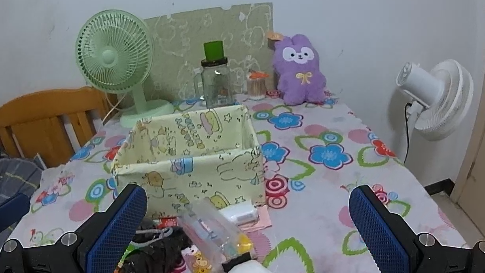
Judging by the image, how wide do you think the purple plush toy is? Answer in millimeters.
roughly 116 millimeters
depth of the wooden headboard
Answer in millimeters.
roughly 735 millimeters
